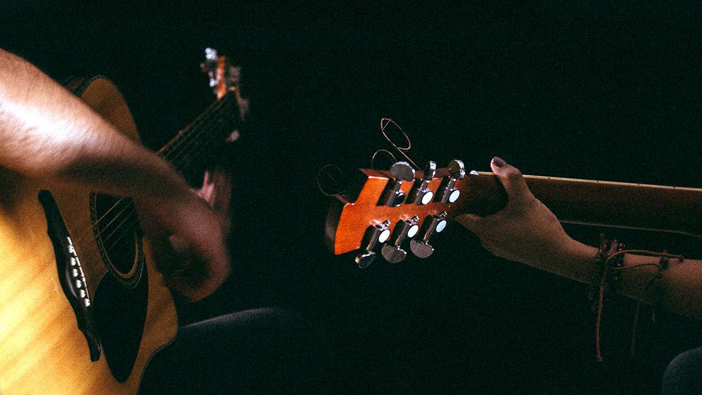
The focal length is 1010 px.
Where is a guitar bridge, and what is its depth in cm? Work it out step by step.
Pixel: (71, 274)
Endpoints: (44, 190), (98, 359)
Span in the image = √((98 - 44)² + (359 - 190)²) = 177 px
Real span ≈ 17.0 cm
Distance from the camera = focal length · real span / span in the image = 1010 · 17.0 / 177 = 97.0 cm
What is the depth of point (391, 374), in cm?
160.8
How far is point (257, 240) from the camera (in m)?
1.599
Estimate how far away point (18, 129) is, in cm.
84.9
